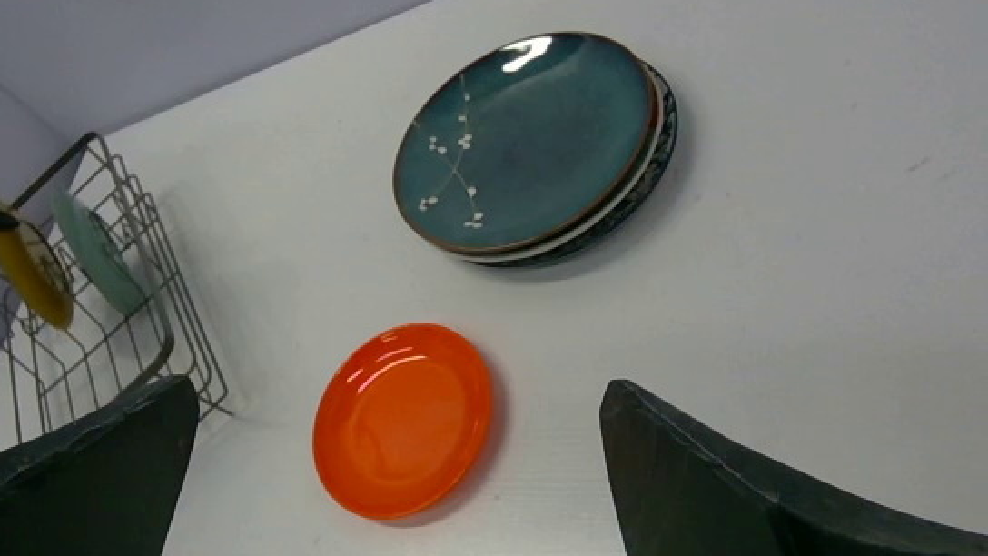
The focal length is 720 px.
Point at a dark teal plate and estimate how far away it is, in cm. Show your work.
Pixel: (525, 140)
Endpoints: (397, 206), (649, 80)
Size in pixels = sqrt((649 - 397)^2 + (206 - 80)^2) = 282 px
Actual size ≈ 21.6 cm
Distance = focal length * actual size / size in pixels = 720 * 21.6 / 282 = 55.1 cm
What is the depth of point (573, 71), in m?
0.578
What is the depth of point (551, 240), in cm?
50.9
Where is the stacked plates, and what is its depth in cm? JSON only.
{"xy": [612, 218], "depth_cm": 50.8}
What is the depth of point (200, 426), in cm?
65.2
